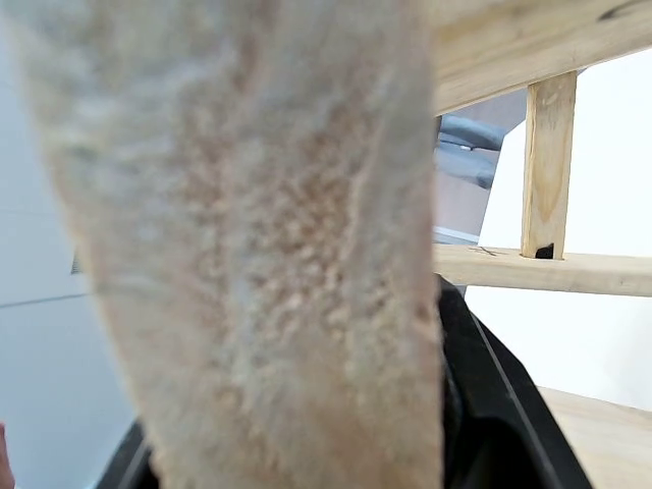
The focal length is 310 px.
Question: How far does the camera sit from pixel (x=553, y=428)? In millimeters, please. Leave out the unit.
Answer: 59

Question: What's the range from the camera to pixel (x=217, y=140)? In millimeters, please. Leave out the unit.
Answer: 47

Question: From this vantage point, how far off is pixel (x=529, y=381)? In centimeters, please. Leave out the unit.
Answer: 6.3

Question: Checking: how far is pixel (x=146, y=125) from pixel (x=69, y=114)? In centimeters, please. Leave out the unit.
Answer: 1.2

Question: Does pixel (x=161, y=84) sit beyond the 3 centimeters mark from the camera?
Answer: yes

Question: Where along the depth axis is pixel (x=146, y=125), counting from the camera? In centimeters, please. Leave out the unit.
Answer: 4.5

